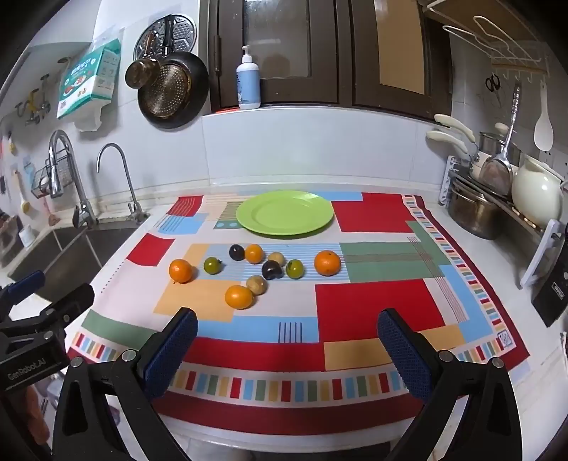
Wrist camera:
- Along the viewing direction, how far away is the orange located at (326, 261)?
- 32.1 cm.
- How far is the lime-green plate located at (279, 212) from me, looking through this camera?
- 50.6 cm.
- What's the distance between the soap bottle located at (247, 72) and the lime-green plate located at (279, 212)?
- 37.1 cm.
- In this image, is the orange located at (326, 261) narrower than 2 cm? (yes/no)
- No.
